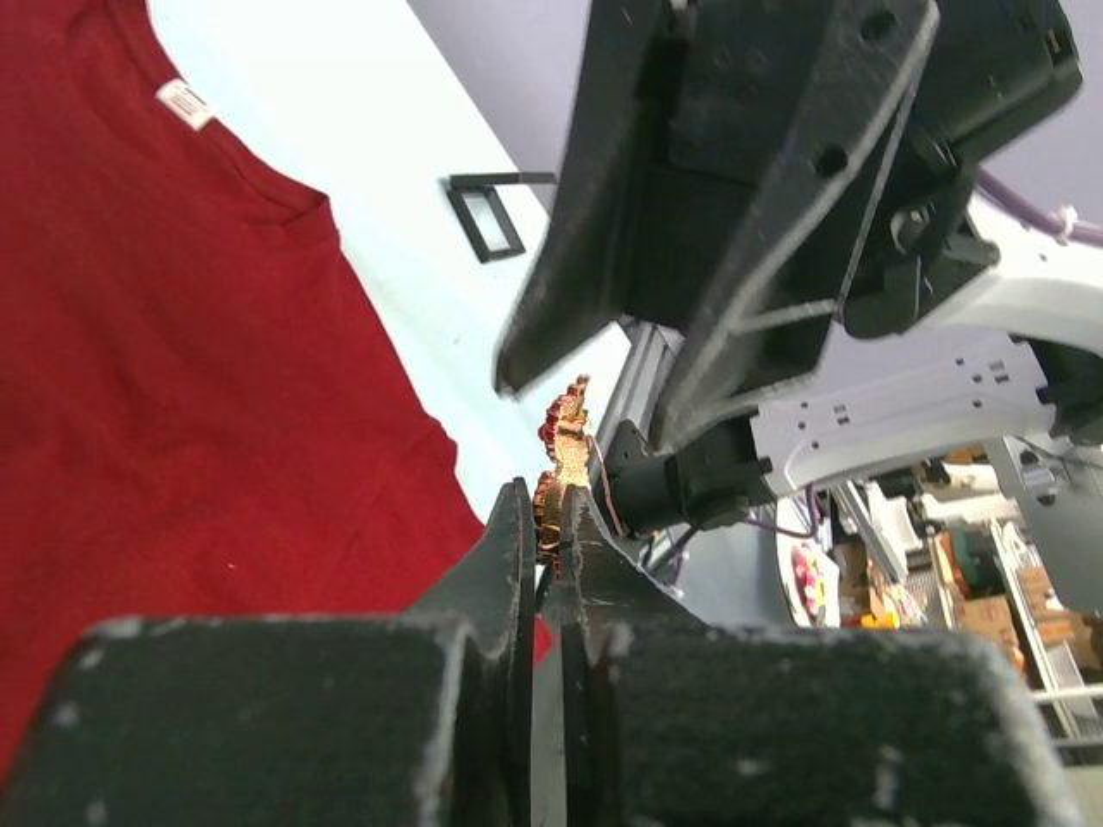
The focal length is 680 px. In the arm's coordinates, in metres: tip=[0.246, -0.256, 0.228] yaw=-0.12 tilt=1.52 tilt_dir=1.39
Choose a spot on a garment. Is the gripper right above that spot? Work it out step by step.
Garment: at (219, 443)
Going straight down, the gripper lands at: (125, 666)
Error right in the picture ≈ 0.007 m
Error up in the picture ≈ 0.109 m
Picture right, in the arm's axes = (cos(yaw), sin(yaw)) = (cos(-0.12), sin(-0.12)) = (0.993, -0.120)
Picture up, in the arm's axes = (-sin(yaw), cos(yaw)) = (0.120, 0.993)
Move = error right · picture right + error up · picture up = 0.007 · (0.993, -0.120) + 0.109 · (0.120, 0.993) = (0.020, 0.107) m
New position = tip + move = (0.246, -0.256) + (0.020, 0.107) = (0.266, -0.149) m
Distance to move = √(0.020² + 0.107²) = 0.109 m
Lined up (within 0.02 m)? 0.109 ≥ 0.02, so no
